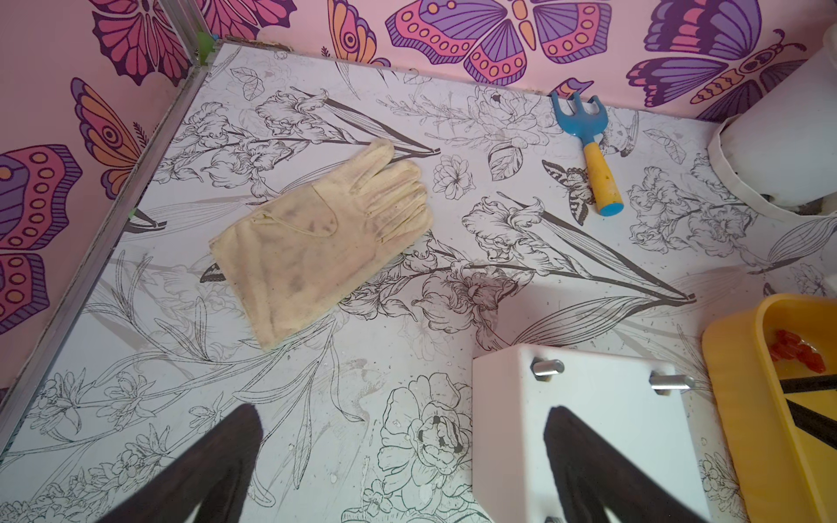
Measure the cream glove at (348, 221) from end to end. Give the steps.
True size ≈ 23.2 cm
Edge pixels: (238, 296), (420, 174)
Apparent size = √((420 - 238)² + (296 - 174)²) = 219 px
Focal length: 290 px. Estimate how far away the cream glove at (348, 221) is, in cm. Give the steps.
Depth = focal length · true size / apparent size = 290 · 23.2 / 219 = 30.7 cm
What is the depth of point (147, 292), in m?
0.295
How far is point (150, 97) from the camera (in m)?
0.407
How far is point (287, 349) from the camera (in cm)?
28.5
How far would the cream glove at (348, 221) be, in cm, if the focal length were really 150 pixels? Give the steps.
Depth = focal length · true size / apparent size = 150 · 23.2 / 219 = 15.9 cm
